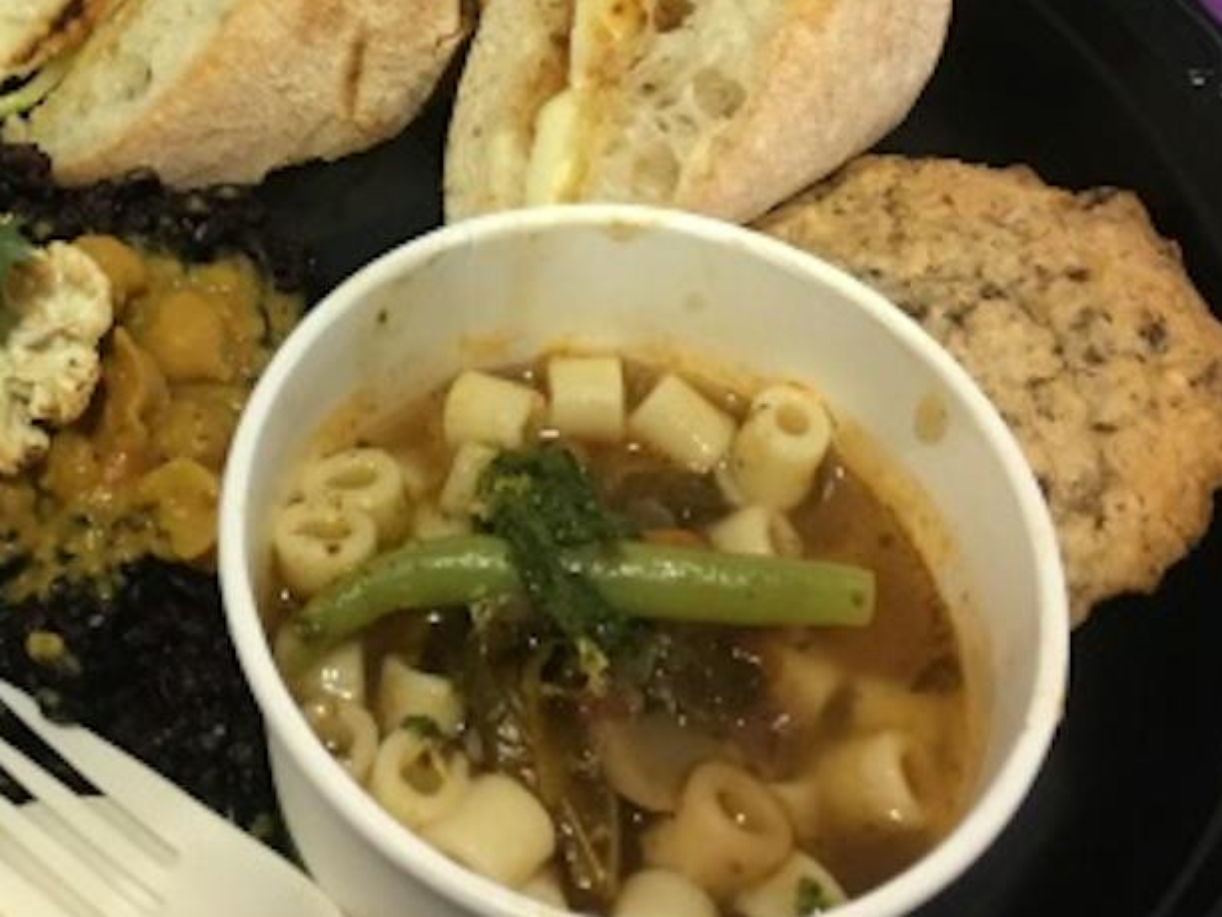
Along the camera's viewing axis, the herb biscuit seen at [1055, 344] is 43.0 cm out.
